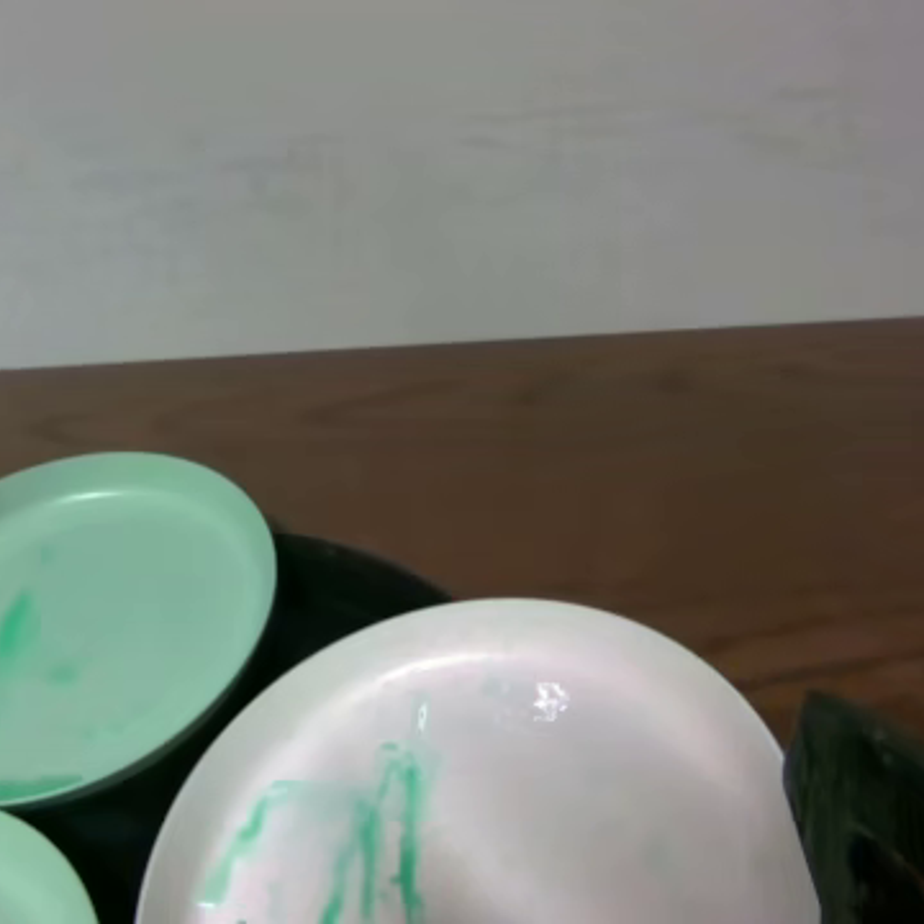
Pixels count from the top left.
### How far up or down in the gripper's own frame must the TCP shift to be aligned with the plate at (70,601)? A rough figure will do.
down by 13 cm

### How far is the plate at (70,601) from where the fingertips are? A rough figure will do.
29 cm

